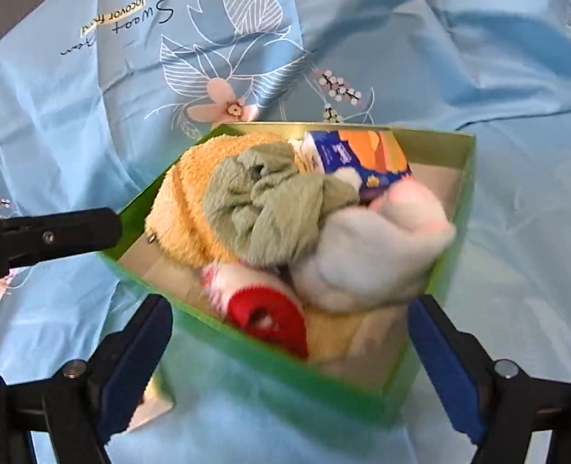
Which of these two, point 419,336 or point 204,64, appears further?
point 204,64

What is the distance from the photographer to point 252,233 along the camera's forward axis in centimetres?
18.9

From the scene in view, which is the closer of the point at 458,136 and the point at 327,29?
the point at 458,136

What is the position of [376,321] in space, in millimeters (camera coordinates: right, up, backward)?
(61, -60, -217)

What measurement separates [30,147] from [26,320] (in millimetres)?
247

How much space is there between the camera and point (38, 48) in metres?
0.328

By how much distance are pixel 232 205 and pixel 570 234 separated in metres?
0.275

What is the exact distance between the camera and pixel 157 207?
0.249 m

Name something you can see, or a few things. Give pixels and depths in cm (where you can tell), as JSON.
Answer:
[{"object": "green box", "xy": [292, 381]}, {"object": "yellow fleece pouch", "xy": [187, 205], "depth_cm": 23.7}, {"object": "crumpled green cloth", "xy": [275, 205], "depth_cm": 17.2}]

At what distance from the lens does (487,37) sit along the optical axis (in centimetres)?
31.7

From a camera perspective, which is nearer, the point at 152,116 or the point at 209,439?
the point at 209,439

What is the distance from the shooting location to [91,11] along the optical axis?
12.23 inches

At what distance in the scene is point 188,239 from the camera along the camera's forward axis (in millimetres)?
223

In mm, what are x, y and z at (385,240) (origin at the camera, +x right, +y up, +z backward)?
(46, -4, -152)

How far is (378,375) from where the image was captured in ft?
0.622

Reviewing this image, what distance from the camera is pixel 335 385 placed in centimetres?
13.3

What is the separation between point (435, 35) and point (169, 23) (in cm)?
30.8

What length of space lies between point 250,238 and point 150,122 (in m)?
0.241
